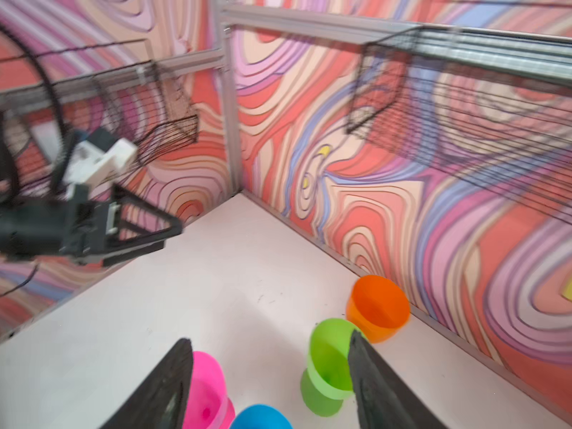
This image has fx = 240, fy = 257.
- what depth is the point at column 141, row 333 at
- Around 47.1 cm.
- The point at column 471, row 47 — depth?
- Around 30.4 cm.
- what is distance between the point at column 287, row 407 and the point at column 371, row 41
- Around 56.4 cm.
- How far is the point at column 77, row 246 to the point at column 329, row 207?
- Around 52.5 cm.
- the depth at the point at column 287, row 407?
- Around 40.9 cm.
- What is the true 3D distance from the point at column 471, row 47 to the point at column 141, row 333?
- Around 68.2 cm.
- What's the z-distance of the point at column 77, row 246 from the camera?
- Around 19.7 cm.
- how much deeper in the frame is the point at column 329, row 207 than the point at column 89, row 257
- Around 43.4 cm.
